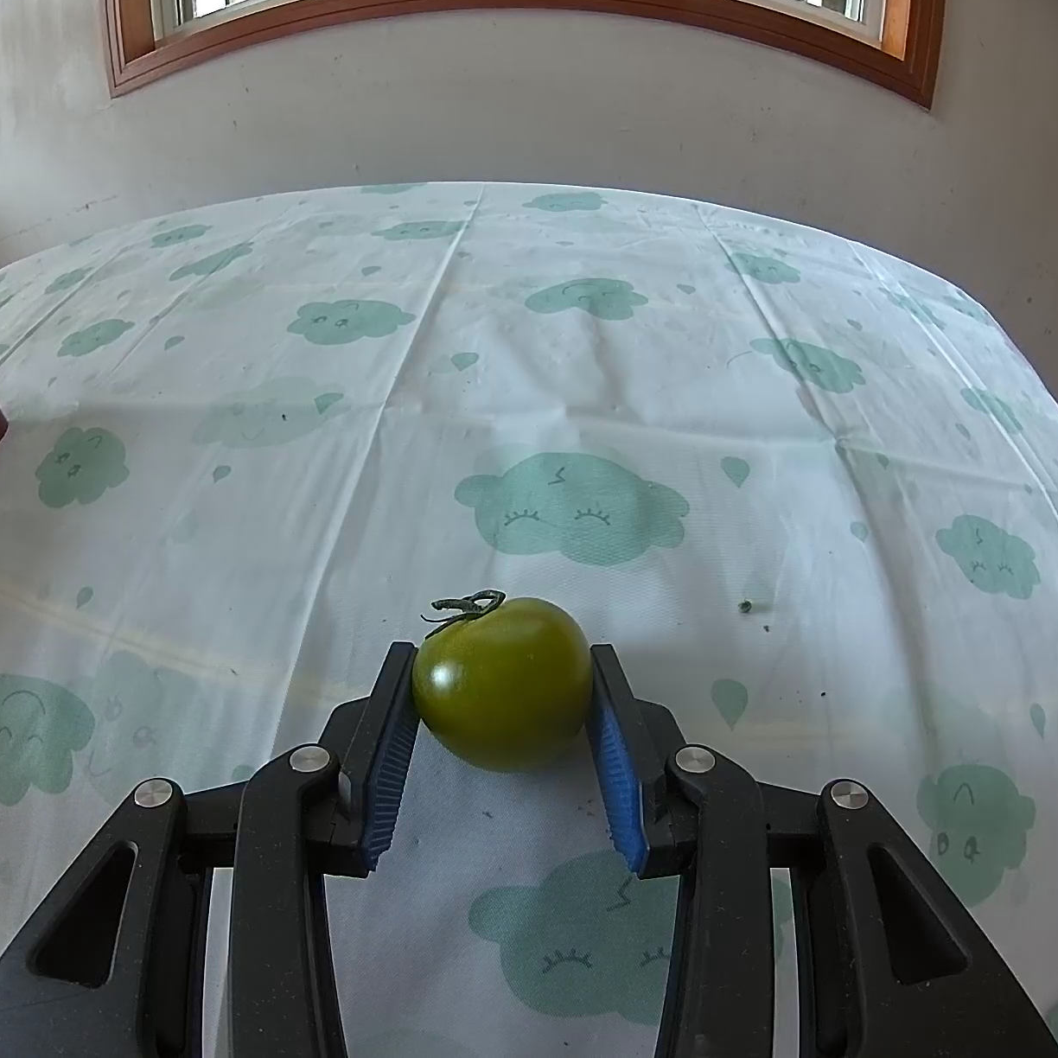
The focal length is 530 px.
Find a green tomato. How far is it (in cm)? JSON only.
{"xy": [503, 681], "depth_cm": 9.4}
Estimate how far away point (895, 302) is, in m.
0.29
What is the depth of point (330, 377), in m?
0.20
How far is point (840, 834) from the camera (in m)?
0.05
